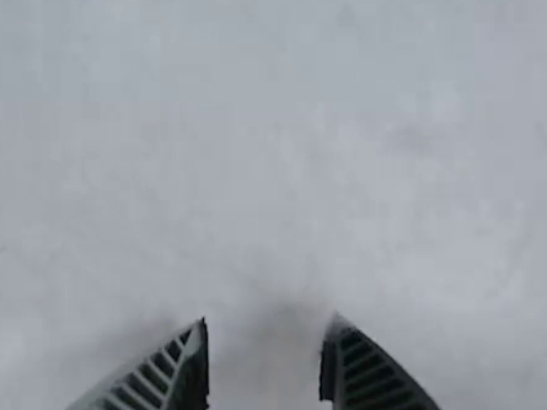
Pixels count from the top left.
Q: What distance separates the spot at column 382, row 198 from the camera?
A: About 11.7 centimeters from the camera.
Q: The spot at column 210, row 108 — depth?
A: 11.1 centimeters or so.
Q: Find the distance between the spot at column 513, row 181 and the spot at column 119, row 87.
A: roughly 8.1 centimeters
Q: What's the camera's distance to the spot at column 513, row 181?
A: 11.8 centimeters, roughly.
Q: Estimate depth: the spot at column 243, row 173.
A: 11.3 centimeters, roughly.
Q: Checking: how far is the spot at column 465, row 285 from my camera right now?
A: Looks like 12.1 centimeters.
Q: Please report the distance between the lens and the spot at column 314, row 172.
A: Roughly 11.5 centimeters.
